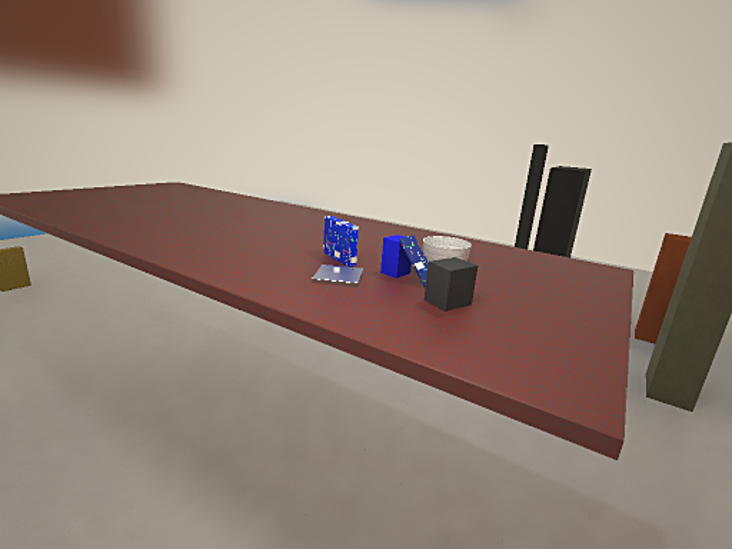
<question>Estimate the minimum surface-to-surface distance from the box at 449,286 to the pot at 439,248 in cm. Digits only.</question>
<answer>15.5</answer>
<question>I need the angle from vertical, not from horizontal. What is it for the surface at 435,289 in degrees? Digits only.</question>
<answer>0</answer>
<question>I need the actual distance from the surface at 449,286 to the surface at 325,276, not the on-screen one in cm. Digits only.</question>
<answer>25.8</answer>
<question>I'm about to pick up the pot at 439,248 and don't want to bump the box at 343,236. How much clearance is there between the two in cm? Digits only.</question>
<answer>16.8</answer>
